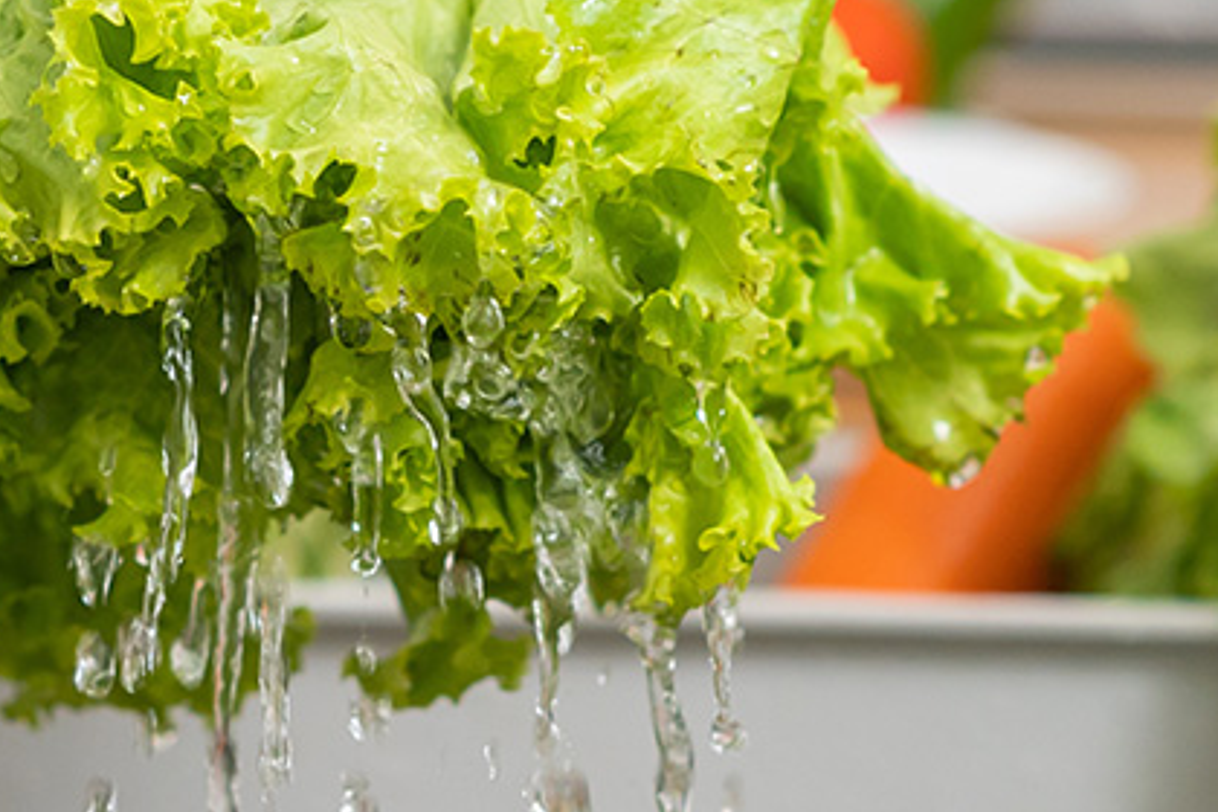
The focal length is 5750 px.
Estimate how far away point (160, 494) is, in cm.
89.5
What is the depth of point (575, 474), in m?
0.887
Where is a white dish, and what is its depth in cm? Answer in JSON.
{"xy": [1010, 175], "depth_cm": 159.2}
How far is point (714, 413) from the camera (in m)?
0.874
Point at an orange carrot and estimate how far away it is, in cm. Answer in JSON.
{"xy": [999, 491], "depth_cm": 128.7}
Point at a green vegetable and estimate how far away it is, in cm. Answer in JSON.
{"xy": [245, 198], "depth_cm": 85.1}
